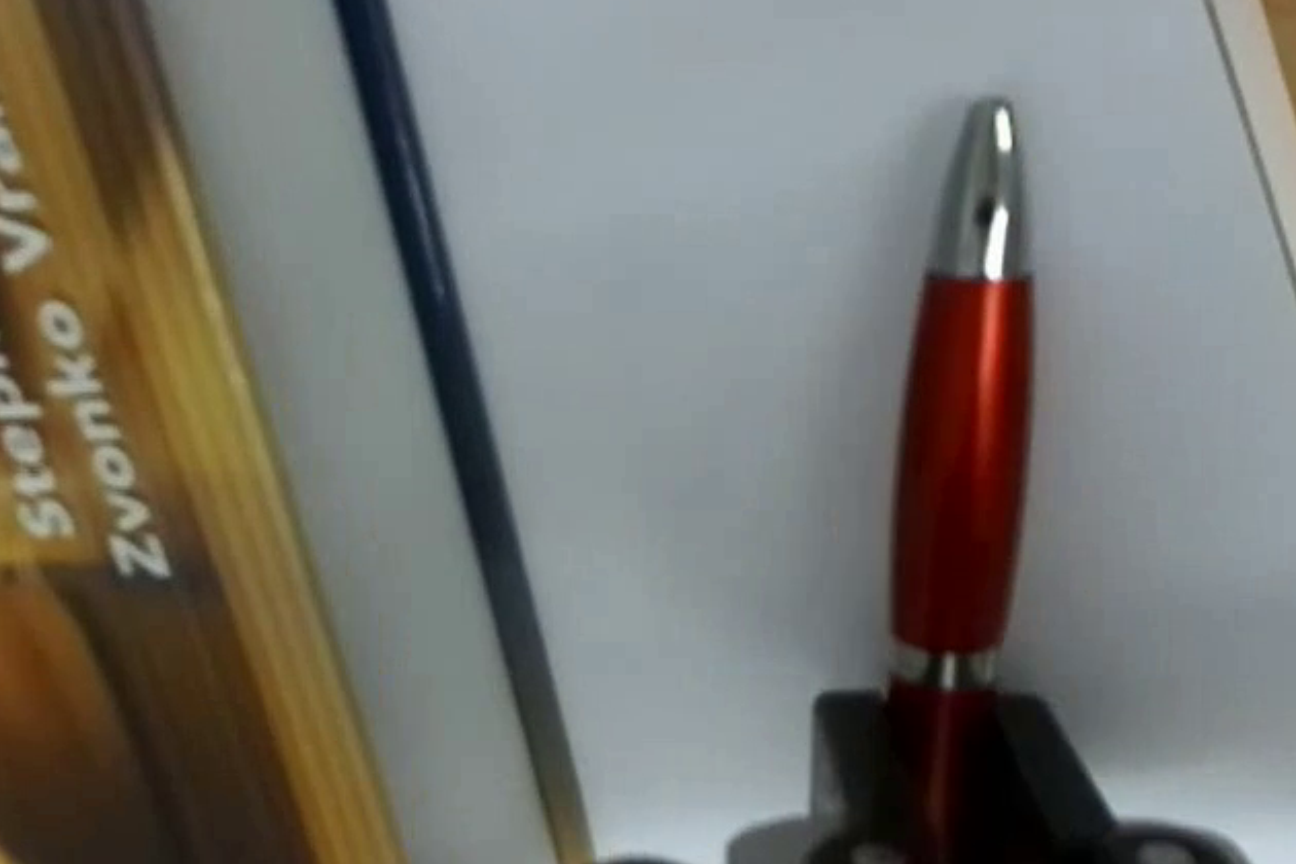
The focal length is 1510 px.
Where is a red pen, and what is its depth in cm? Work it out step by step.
Pixel: (976, 319)
Edge pixels: (897, 468), (1024, 477)
Span in the image = √((1024 - 897)² + (477 - 468)²) = 127 px
Actual span ≈ 1.2 cm
Distance = focal length · actual span / span in the image = 1510 · 1.2 / 127 = 14.3 cm
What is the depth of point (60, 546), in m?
0.15
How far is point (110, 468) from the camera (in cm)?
14.8
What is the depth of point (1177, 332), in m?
0.14
